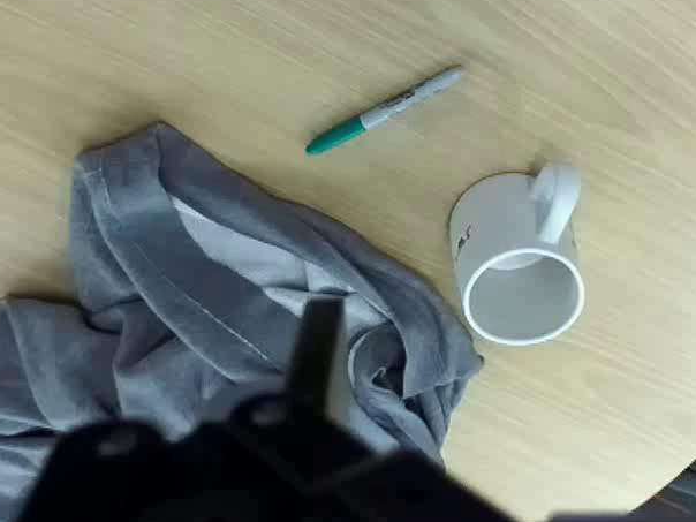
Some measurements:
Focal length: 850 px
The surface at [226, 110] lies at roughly 642 mm from the camera.
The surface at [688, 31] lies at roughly 601 mm from the camera.
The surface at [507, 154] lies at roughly 655 mm from the camera.
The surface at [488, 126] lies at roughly 642 mm from the camera.
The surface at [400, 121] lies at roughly 643 mm from the camera.
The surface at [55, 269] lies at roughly 730 mm from the camera.
